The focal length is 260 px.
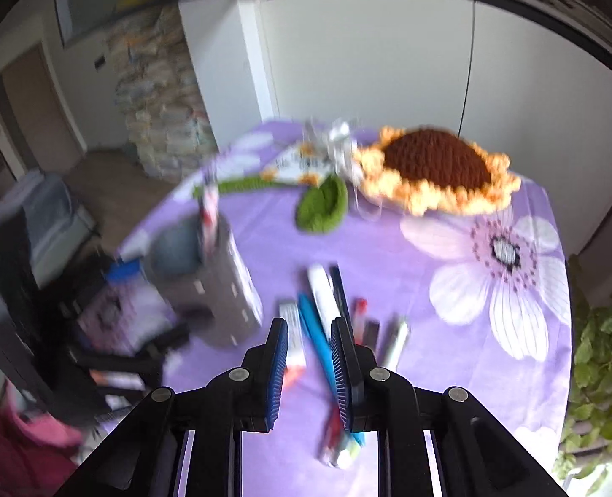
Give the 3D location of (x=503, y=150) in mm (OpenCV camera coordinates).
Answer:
(490, -252, 477)

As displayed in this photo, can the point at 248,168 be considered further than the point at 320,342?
Yes

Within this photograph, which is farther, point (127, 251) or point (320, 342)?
point (127, 251)

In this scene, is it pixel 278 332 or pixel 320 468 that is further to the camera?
pixel 320 468

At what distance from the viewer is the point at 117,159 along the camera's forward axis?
6.180 ft

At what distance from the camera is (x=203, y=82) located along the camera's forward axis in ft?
2.175

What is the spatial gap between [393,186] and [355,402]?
9.11 inches

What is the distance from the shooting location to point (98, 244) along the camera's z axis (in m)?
1.139

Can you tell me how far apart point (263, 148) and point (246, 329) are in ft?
1.118

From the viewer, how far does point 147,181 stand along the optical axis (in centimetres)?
146.4

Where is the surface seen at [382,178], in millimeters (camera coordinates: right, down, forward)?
(80, -74, 259)

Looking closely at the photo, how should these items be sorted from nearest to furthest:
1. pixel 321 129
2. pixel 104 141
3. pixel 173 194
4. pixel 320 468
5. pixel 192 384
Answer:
pixel 320 468
pixel 192 384
pixel 321 129
pixel 173 194
pixel 104 141

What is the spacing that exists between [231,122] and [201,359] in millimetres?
765

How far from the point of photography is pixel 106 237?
117.1cm

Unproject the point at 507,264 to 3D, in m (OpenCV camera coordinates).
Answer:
(0.230, 0.016, 0.232)

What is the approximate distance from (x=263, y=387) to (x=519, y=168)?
740mm

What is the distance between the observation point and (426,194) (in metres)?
0.227

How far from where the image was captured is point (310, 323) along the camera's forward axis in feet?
0.691

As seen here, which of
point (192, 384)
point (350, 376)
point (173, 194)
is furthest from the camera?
point (173, 194)

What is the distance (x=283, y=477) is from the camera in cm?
13.8

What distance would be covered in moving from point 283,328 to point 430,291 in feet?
0.575

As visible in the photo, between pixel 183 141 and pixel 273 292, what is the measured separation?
1.145 metres

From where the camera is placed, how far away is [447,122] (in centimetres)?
51.3
